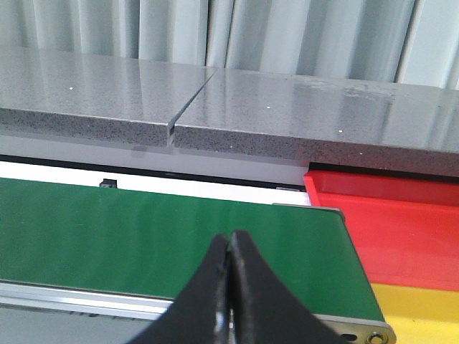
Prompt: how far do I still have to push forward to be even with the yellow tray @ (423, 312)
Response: 6.8 inches

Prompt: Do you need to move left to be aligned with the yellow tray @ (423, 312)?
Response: No

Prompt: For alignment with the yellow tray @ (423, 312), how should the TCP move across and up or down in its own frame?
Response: Right 7.2 inches; down 7.1 inches

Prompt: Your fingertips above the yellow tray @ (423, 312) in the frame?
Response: Yes

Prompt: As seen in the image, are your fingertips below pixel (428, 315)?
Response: No

